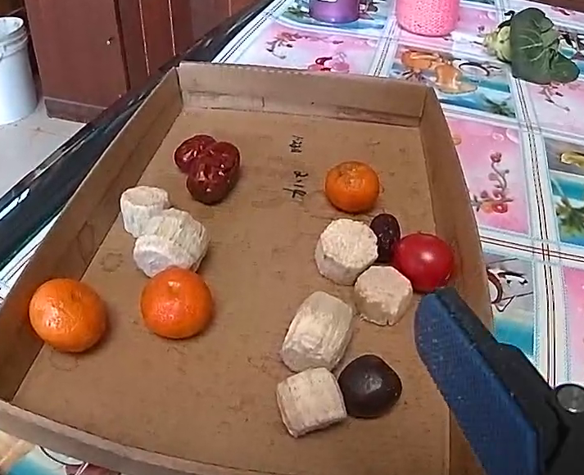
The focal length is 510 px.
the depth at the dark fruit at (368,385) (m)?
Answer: roughly 0.201 m
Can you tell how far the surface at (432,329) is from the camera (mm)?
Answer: roughly 111 mm
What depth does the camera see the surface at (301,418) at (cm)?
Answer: roughly 18.9 cm
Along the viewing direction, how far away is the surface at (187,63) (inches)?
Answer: roughly 14.6 in
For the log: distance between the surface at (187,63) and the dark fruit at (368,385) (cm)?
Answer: roughly 28.5 cm
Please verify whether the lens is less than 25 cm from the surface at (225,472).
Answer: yes
